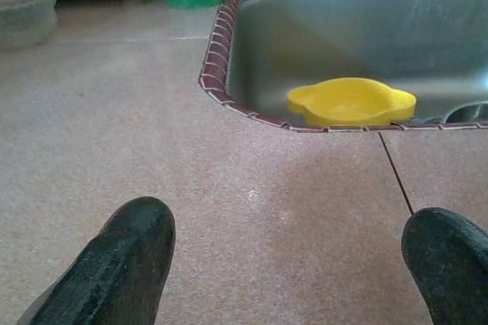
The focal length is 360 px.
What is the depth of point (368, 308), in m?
0.118
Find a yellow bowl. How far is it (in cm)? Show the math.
Pixel: (357, 101)
Endpoints: (288, 102), (416, 102)
Apparent size = 416 - 288 = 128 px
True size ≈ 14.0 cm
Depth = focal length * true size / apparent size = 360 * 14.0 / 128 = 39.4 cm
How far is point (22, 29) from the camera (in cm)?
28.8
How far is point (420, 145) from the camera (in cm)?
18.1
